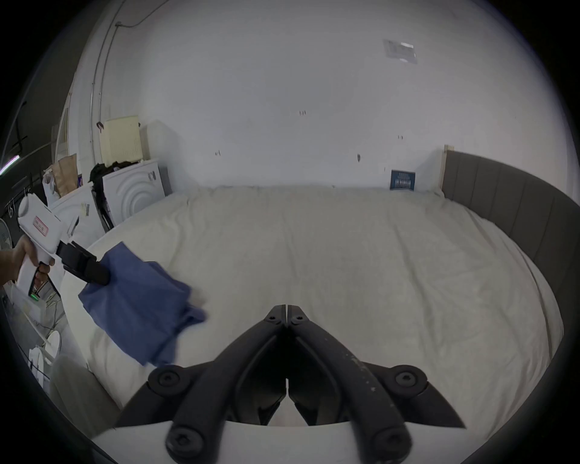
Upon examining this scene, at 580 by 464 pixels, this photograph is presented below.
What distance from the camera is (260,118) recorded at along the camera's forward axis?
0.935 m

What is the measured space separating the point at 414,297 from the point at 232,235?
49.0 cm

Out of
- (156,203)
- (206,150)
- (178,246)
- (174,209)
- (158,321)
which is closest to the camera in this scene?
(158,321)

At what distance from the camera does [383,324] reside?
0.732 ft

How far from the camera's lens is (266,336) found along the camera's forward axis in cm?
7.2

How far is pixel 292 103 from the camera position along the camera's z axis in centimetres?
85.2

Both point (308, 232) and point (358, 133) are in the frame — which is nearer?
point (308, 232)

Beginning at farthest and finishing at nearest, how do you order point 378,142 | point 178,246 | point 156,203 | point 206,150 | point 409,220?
1. point 206,150
2. point 156,203
3. point 378,142
4. point 409,220
5. point 178,246

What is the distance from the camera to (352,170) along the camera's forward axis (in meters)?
0.976

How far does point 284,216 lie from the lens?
0.598 metres

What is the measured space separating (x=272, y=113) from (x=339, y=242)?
0.937 m

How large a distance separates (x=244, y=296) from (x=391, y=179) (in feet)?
3.520

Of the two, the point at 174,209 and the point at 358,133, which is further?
the point at 358,133

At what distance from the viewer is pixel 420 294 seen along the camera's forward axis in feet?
0.834

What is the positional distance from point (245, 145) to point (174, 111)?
2.606ft

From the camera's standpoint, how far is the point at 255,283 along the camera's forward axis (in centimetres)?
32.5

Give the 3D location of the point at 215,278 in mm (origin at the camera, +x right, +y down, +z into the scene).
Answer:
(-160, 99, 337)

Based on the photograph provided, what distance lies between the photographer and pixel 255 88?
83.4 centimetres

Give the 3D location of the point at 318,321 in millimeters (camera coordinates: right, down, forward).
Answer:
(45, 141, 248)

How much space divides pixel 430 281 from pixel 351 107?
3.235ft

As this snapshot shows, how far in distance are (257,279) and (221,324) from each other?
0.383 ft

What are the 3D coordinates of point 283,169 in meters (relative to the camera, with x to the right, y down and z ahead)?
(-0.044, -0.413, 1.069)

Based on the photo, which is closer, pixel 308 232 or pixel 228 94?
pixel 308 232
